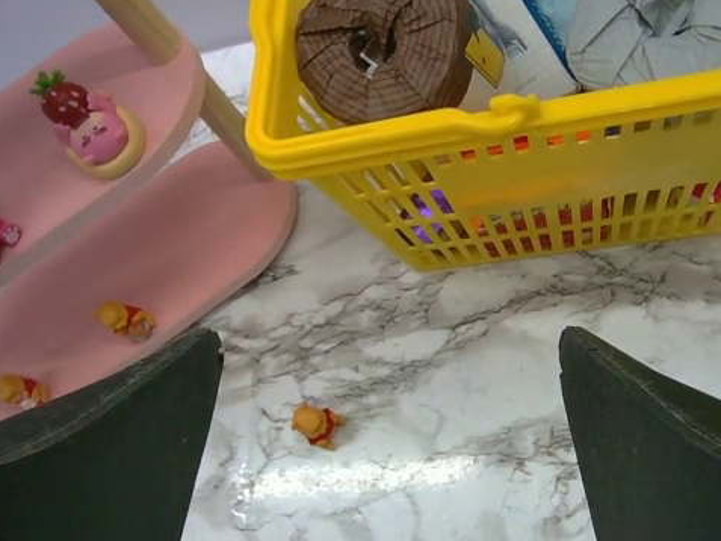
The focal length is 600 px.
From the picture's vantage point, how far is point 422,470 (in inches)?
18.39

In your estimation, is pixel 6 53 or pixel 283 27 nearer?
pixel 283 27

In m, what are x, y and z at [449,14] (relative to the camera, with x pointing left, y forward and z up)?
(-0.051, 0.332, 0.146)

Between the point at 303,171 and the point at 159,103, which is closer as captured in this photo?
the point at 303,171

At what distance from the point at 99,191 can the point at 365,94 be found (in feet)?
0.674

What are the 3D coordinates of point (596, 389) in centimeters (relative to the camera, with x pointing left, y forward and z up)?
(-4.7, 11.6, -2.4)

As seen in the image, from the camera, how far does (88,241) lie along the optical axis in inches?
25.81

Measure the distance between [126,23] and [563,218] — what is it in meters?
0.342

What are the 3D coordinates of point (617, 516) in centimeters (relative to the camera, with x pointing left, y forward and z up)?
(-4.7, 10.4, -4.5)

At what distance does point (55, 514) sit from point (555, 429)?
0.416 metres

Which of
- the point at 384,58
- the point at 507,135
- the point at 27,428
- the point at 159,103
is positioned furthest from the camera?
the point at 159,103

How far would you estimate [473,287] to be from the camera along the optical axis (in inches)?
20.24

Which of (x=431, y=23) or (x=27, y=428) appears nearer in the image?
(x=27, y=428)

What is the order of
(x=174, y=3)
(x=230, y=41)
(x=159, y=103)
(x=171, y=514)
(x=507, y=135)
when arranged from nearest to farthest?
(x=171, y=514) < (x=507, y=135) < (x=159, y=103) < (x=174, y=3) < (x=230, y=41)

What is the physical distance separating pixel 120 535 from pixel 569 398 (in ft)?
0.318

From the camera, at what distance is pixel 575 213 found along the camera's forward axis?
1.354 feet

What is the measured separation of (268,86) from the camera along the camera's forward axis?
351 mm

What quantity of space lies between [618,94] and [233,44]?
60.0 centimetres

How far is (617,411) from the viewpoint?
104 millimetres

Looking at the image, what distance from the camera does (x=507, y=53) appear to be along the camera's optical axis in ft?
1.346

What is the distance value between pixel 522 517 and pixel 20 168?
45.9 centimetres

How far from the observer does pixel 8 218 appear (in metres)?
0.451

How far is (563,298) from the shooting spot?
1.583 ft
